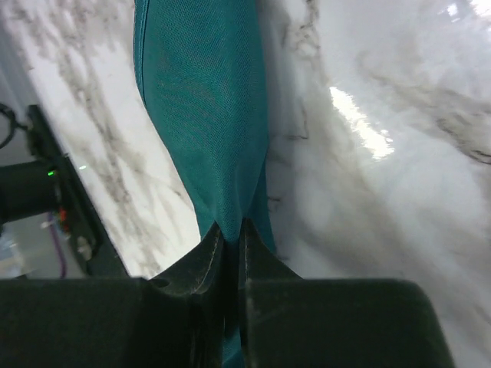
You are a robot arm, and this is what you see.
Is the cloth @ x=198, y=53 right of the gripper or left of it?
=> left
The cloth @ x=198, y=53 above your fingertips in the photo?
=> yes
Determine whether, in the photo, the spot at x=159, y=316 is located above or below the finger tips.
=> below
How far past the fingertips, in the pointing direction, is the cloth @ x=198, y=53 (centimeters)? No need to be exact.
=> about 4 centimeters
